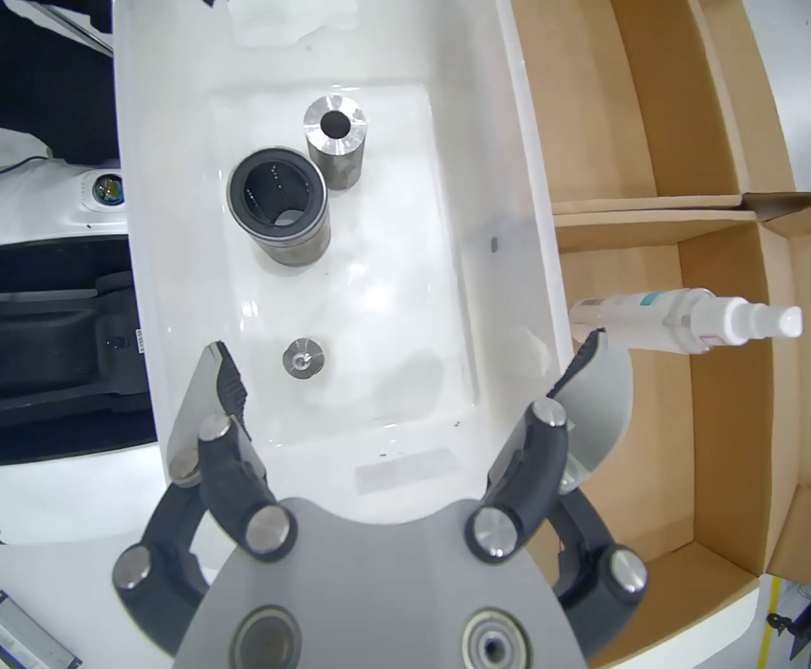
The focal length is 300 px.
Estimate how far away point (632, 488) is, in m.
0.263
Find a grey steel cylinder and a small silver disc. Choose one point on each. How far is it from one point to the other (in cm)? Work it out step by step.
Grey steel cylinder: at (334, 143), depth ≈ 18.1 cm
Small silver disc: at (305, 358), depth ≈ 18.7 cm
Gap across the image ≈ 13.1 cm
Depth gap = 18.7 - 18.1 = 0.6 cm
Total distance = √(gap across the image² + depth gap²) = √(13.1² + 0.6²) = 13.1 cm
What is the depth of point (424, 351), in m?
0.238
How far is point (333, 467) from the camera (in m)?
0.225
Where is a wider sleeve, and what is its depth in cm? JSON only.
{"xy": [277, 211], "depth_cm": 21.3}
